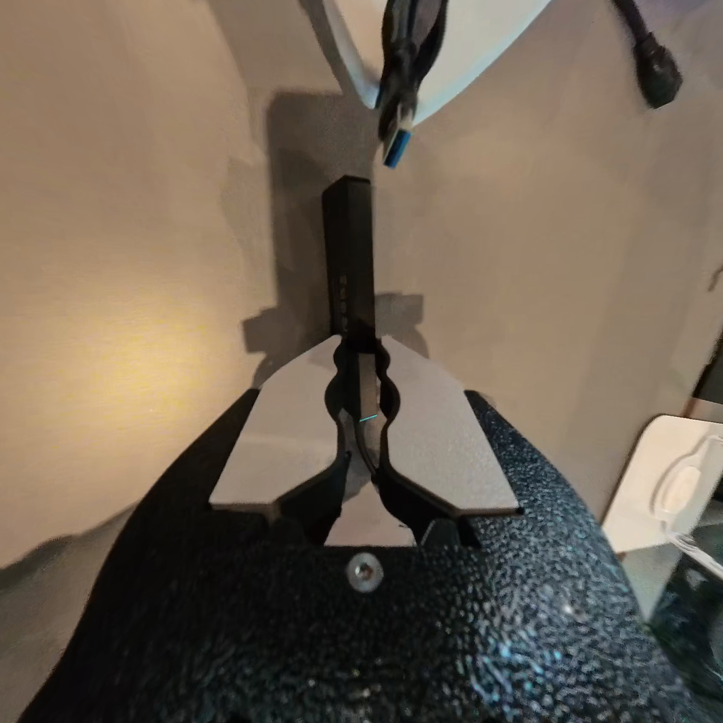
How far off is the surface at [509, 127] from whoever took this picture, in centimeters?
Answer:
Depth: 17.0 centimeters.
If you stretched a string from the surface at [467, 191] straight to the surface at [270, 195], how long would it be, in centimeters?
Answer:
~10.8 centimeters
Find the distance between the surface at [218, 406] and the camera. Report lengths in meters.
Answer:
About 0.153 meters.
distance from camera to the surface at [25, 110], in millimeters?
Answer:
The surface at [25, 110] sits about 104 millimeters away.
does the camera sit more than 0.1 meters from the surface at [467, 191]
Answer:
Yep
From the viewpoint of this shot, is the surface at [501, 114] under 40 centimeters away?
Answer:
Yep
